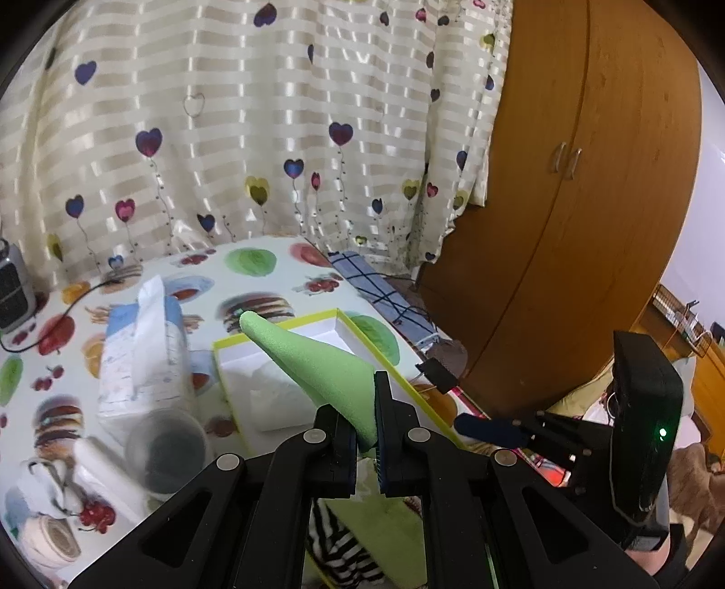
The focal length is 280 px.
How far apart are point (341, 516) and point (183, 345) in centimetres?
20.7

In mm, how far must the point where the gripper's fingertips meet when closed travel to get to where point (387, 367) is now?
147

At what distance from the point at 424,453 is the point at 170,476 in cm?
16.5

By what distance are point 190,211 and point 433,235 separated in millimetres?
740

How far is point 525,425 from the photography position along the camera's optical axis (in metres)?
0.165

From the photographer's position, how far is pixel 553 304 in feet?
2.355

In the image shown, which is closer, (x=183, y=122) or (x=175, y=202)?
(x=183, y=122)

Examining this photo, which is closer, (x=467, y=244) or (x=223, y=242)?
(x=223, y=242)

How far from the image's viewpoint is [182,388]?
177 mm

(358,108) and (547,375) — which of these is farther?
(547,375)

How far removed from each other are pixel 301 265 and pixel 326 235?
1.142 ft

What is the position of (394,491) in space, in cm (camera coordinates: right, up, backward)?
(1.0, -5.3, -6.7)

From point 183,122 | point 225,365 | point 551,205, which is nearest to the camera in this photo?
point 225,365

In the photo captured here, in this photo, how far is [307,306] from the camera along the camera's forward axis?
37.5cm

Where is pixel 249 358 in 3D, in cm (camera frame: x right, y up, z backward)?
(-12.1, -5.4, -28.2)

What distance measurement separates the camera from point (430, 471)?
0.064 meters

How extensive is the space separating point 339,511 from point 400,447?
121 millimetres

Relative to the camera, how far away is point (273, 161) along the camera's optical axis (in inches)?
21.02

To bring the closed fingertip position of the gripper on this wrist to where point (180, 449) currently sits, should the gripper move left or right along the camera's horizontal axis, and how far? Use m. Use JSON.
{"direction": "left", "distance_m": 0.124}

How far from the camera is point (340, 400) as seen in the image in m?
0.094

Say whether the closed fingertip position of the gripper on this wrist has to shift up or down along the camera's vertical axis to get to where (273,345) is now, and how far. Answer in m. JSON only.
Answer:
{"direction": "up", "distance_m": 0.020}

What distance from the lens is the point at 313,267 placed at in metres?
0.453

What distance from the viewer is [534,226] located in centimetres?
71.0

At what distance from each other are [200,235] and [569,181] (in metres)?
0.978

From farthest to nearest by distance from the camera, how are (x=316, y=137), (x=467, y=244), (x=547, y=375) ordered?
(x=467, y=244)
(x=547, y=375)
(x=316, y=137)

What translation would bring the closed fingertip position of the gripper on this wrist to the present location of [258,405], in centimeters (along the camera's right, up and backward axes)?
(-9.6, -5.6, -10.6)

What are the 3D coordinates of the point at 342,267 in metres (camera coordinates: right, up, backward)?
(-0.052, 0.109, -0.760)
